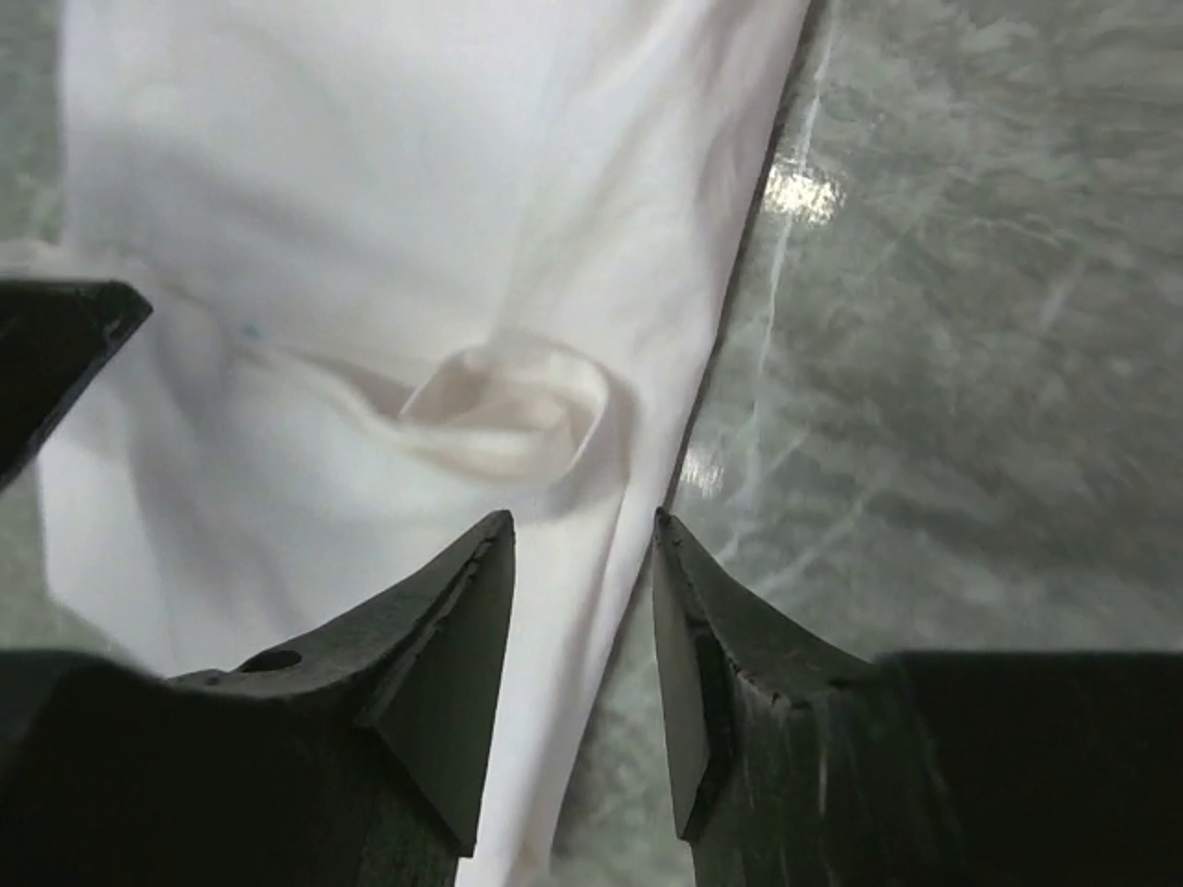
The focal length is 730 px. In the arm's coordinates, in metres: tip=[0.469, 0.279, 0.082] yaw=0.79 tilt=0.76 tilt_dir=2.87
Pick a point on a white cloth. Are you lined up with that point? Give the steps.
White cloth: pixel (429, 231)
Going straight down, the gripper lands at: (691, 453)
Error right in the picture ≈ -0.087 m
Error up in the picture ≈ 0.063 m
Picture right, in the arm's axes = (cos(yaw), sin(yaw)) = (cos(0.79), sin(0.79)) = (0.704, 0.710)
Picture up, in the arm's axes = (-sin(yaw), cos(yaw)) = (-0.710, 0.704)
Move = error right × picture right + error up × picture up = -0.087 × (0.704, 0.710) + 0.063 × (-0.710, 0.704) = (-0.106, -0.017) m
New position = tip + move = (0.469, 0.279) + (-0.106, -0.017) = (0.363, 0.262) m
Length of the move = √((-0.106)² + (-0.017)²) = 0.107 m
Lined up (within 0.02 m)? 0.107 ≥ 0.02, so no
